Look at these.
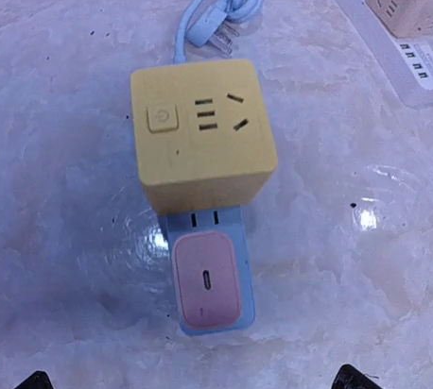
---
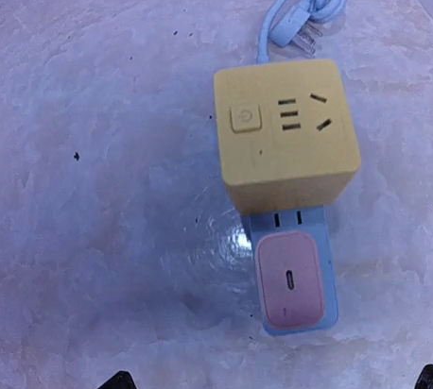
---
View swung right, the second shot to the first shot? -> Yes
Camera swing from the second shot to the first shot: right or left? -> Right
